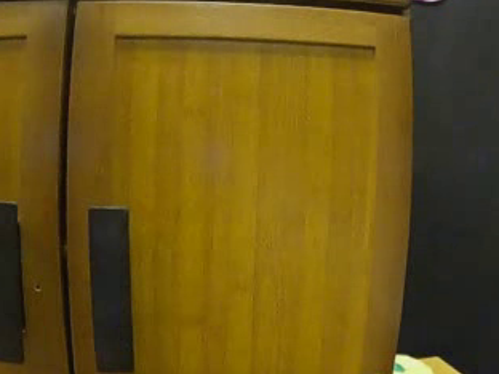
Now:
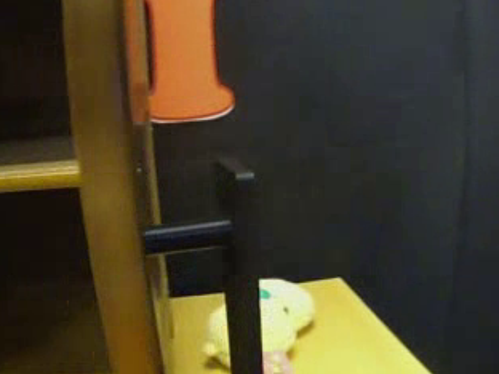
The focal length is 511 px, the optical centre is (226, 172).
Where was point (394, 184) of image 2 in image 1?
[495, 271]
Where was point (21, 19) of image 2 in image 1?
hidden
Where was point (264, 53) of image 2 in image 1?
hidden
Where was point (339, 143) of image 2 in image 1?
[453, 231]
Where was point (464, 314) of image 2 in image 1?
out of view
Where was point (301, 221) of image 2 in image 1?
[410, 303]
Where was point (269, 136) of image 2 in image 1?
hidden
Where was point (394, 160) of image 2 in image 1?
[498, 249]
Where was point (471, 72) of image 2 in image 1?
out of view
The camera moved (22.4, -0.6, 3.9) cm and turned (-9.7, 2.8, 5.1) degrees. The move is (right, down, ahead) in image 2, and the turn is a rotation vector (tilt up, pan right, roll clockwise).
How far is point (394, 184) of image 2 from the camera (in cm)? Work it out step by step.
In image 1: (495, 271)
Lens distortion: too large to triangulate
Depth ≈ 108.2 cm
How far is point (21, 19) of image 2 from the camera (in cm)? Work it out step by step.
In image 1: hidden, so can't triangulate
Depth ≈ 72.9 cm
